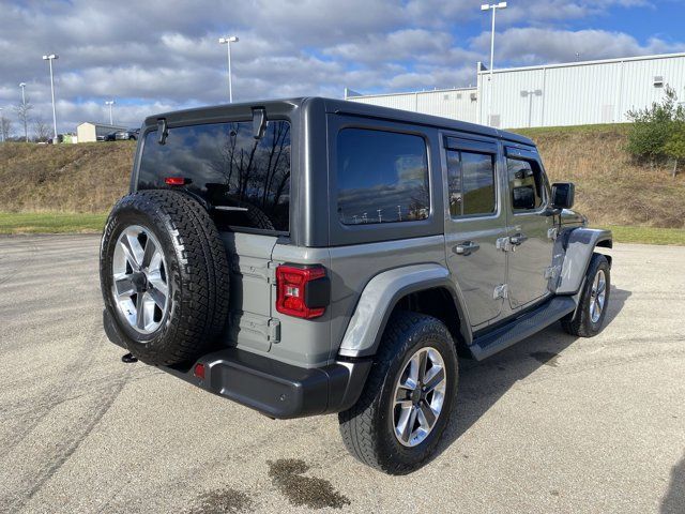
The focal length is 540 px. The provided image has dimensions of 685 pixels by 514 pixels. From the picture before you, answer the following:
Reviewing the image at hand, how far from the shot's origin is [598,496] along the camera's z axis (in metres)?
2.76

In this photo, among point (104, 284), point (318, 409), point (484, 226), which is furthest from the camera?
point (484, 226)

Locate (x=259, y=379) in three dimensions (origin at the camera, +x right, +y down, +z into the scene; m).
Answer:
(-0.39, 0.58, 2.54)

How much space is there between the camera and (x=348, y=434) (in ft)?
9.25

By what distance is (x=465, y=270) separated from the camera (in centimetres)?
344

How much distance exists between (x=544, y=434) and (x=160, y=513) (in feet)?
7.59

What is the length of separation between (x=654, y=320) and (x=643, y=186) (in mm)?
18811

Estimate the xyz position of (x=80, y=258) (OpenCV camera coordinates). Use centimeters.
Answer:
(-501, 3, 1027)

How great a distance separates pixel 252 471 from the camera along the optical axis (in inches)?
116

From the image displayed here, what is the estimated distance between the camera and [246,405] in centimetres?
259

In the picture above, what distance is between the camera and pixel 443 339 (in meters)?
3.06

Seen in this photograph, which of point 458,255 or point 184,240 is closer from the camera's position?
point 184,240

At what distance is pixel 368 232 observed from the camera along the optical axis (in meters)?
2.76

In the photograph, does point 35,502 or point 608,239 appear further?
point 608,239

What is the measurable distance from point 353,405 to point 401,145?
1462mm

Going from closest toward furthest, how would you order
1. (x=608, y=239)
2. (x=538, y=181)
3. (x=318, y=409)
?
(x=318, y=409), (x=538, y=181), (x=608, y=239)

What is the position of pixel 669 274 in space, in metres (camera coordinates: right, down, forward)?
(5.36, 0.29, 8.80)

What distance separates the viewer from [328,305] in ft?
8.30

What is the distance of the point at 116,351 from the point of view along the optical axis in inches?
190

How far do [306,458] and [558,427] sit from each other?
166cm

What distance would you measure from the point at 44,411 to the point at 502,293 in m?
3.29

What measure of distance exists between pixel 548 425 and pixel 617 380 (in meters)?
1.16

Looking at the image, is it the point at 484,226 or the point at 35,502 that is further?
the point at 484,226
